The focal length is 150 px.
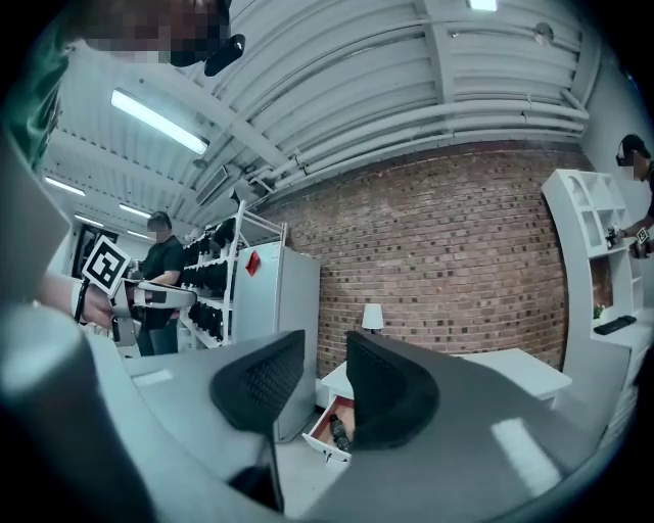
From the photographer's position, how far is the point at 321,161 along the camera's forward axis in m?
1.454

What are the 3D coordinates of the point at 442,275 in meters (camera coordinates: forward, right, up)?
(0.954, 0.856, -0.136)

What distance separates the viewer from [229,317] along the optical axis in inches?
44.16

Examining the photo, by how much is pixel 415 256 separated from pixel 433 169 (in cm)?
83.6

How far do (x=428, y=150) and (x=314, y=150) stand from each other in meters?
1.113

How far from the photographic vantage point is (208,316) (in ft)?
3.678

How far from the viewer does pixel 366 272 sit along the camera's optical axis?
126.6cm

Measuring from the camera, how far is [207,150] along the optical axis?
1547 millimetres

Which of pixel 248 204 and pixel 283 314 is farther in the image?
pixel 248 204

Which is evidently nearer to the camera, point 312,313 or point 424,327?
point 424,327

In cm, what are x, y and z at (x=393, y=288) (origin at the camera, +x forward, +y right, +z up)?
(112.2, 53.8, -24.8)

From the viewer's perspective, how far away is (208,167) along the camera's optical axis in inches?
72.57

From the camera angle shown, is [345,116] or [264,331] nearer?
[264,331]

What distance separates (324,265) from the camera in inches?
58.88

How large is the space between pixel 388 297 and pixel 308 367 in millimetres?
864

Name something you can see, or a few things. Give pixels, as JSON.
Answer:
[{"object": "umbrella", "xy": [339, 433]}]

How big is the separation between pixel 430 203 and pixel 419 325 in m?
0.953

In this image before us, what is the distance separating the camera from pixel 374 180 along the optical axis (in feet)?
4.595
